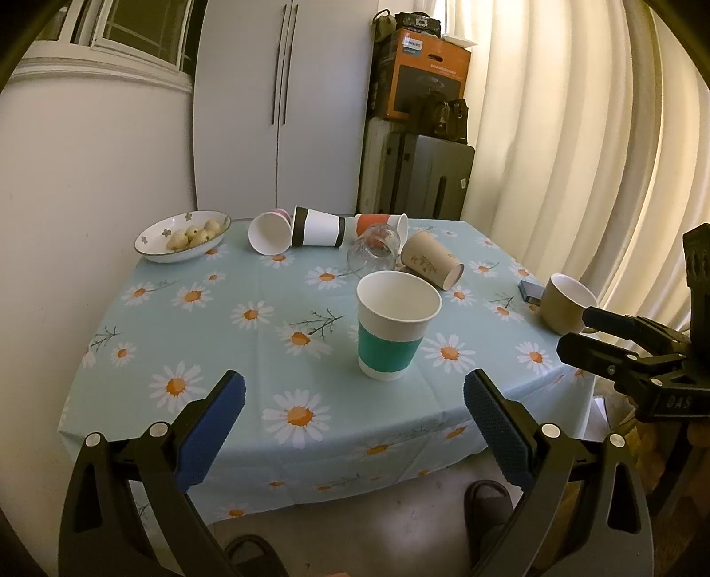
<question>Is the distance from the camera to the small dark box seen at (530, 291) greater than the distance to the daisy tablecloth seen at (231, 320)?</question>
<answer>yes</answer>
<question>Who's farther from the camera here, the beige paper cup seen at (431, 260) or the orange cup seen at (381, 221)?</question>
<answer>the orange cup</answer>
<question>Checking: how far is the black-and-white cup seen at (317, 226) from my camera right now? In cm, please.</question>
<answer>45.4 cm</answer>
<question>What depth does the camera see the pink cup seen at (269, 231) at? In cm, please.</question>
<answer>43.7 cm</answer>
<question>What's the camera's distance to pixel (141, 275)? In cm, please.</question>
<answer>36.7 cm</answer>
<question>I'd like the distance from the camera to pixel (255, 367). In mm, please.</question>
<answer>265 mm</answer>
